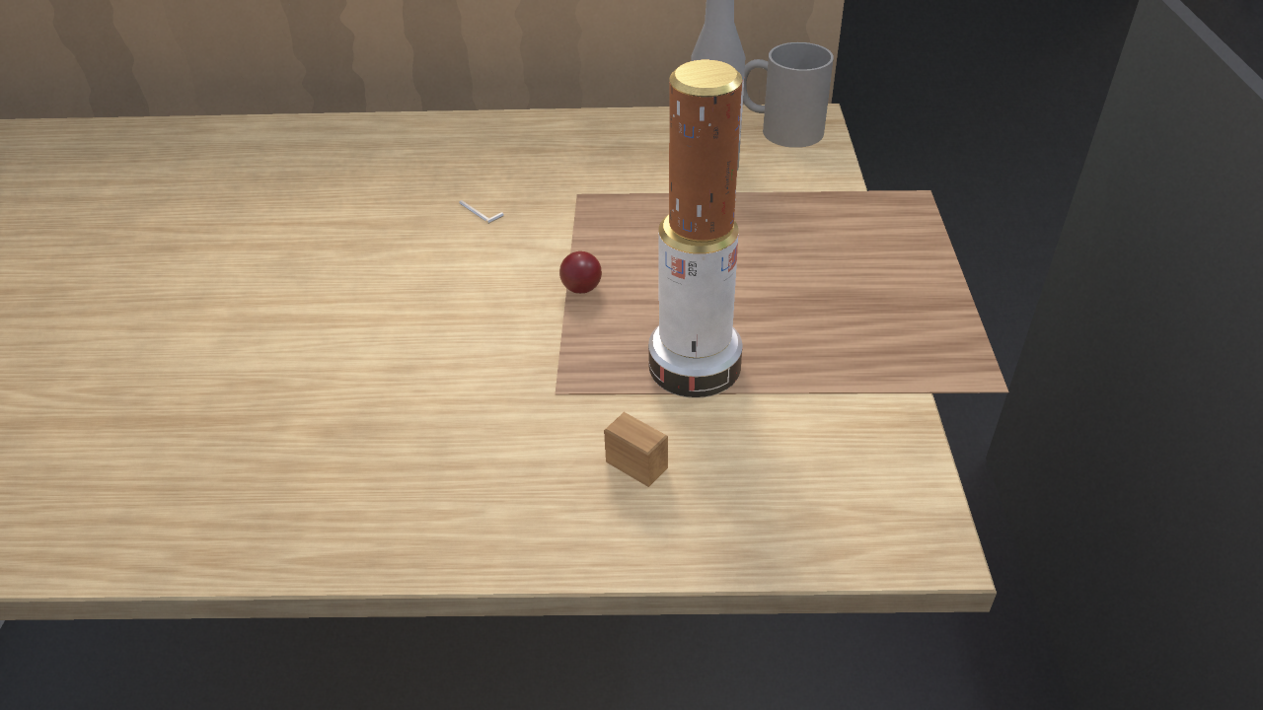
In the depth comparison of the mug at (793, 93) and the block at (636, 449), the closer one is the block.
The ball at (580, 272) appears at a camera distance of 37.4in.
From where the picture was taken, the can at (696, 292) is about 31.4in away.
